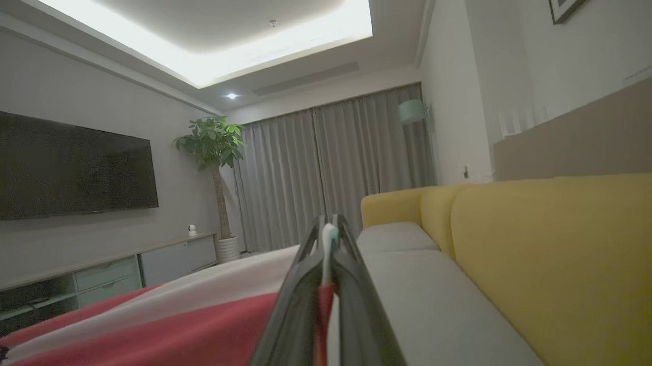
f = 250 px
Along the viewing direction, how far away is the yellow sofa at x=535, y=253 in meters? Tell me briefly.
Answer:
Somewhere near 0.53 meters.
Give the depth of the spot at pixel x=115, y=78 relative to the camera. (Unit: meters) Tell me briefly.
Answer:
2.36 meters or so.
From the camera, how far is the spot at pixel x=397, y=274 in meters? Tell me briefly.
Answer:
The depth is 1.03 meters.
